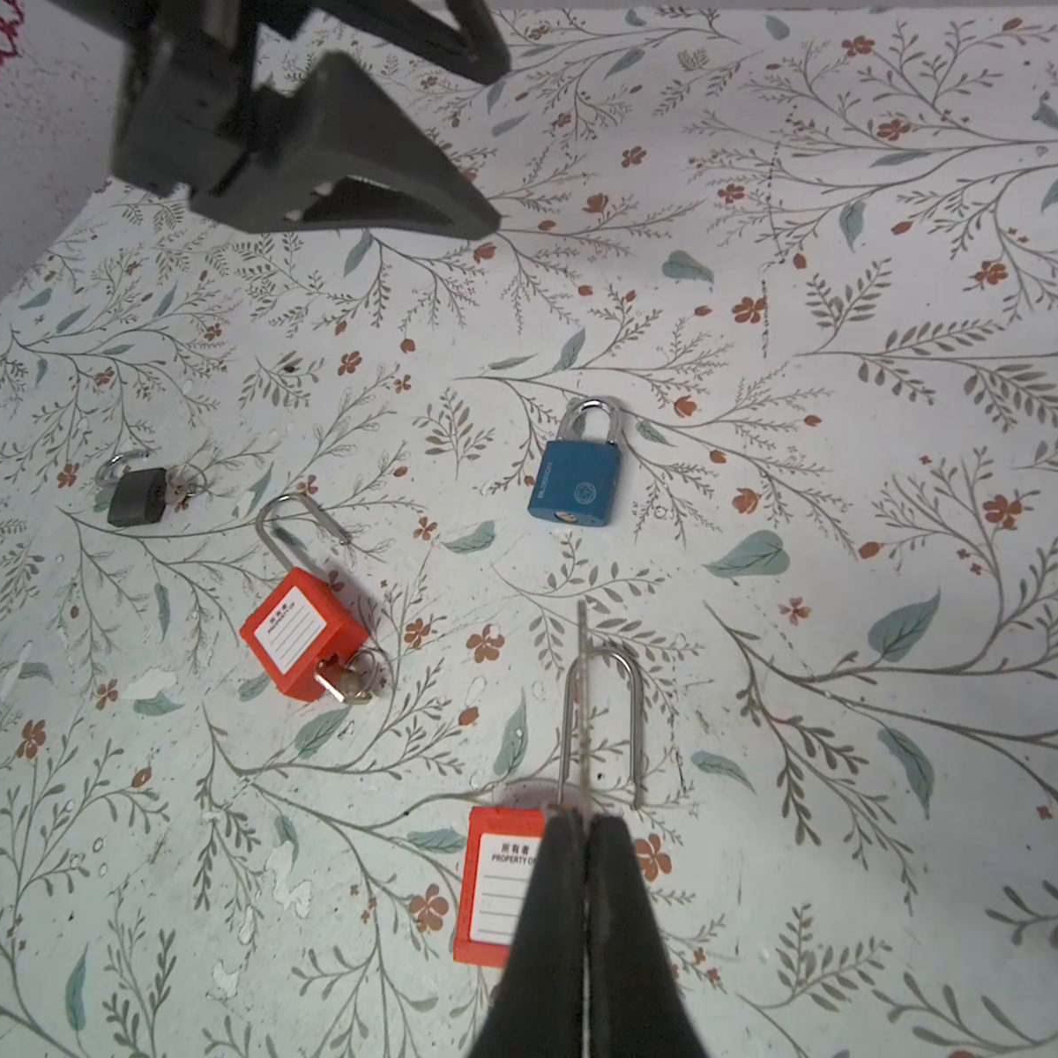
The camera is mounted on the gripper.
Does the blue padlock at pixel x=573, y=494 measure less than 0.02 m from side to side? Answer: No
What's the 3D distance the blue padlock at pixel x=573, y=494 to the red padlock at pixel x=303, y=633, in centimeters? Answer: 13.5 cm
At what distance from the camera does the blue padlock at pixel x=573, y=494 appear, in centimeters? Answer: 26.8 cm
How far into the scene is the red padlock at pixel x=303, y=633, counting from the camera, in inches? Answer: 10.5 in
